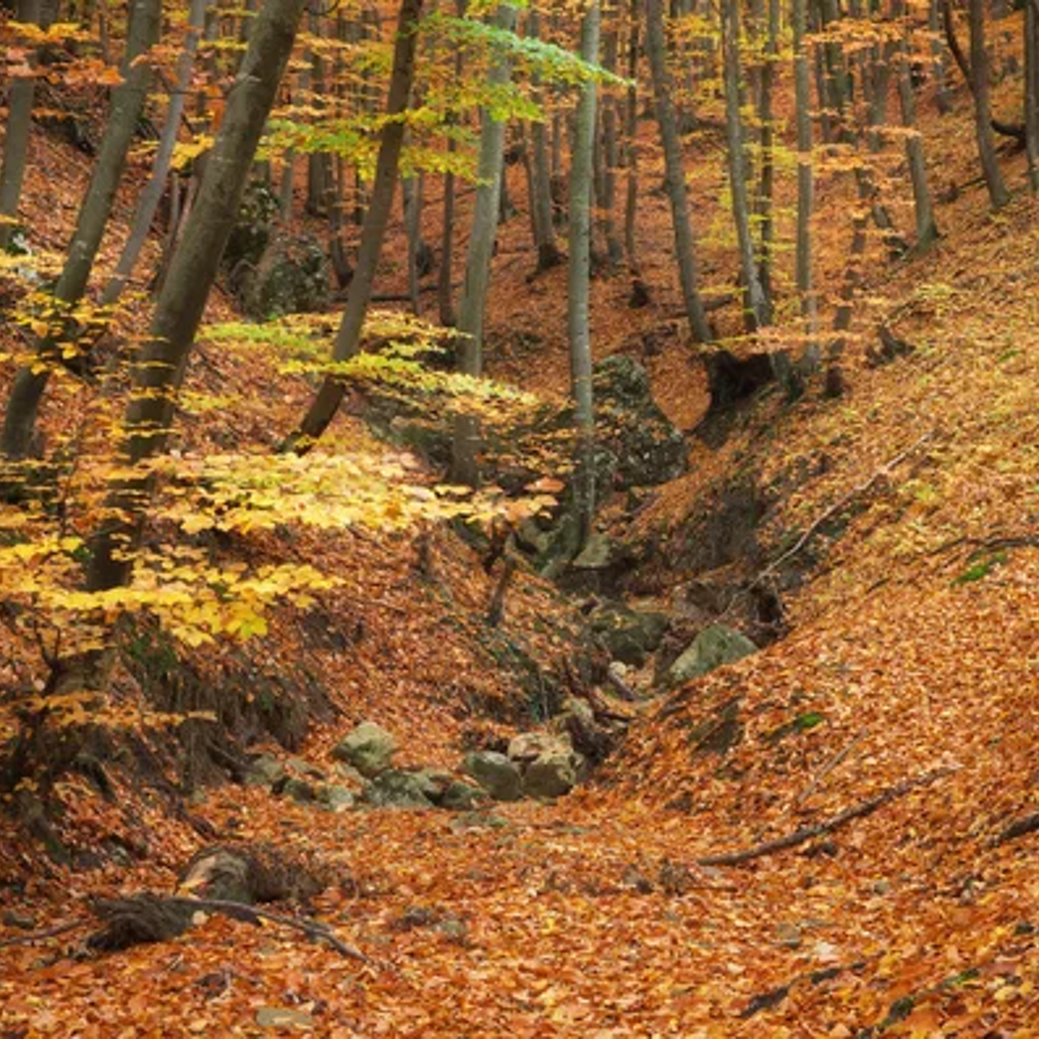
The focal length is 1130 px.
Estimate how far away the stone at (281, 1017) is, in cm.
525.4
